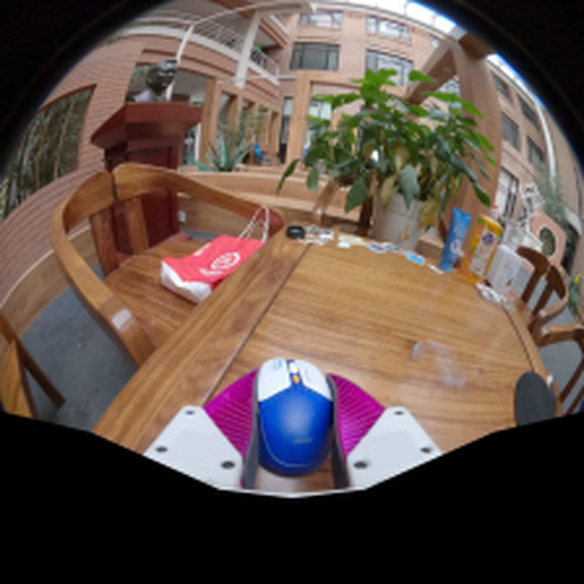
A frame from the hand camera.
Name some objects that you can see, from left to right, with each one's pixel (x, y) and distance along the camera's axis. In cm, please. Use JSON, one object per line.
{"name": "wooden chair", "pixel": [131, 303], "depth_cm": 49.3}
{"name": "red and white bag", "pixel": [191, 277], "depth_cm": 51.3}
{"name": "small black object", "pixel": [295, 233], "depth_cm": 48.3}
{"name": "green potted plant", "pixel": [400, 155], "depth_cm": 69.2}
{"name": "blue tube", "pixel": [460, 222], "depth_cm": 41.2}

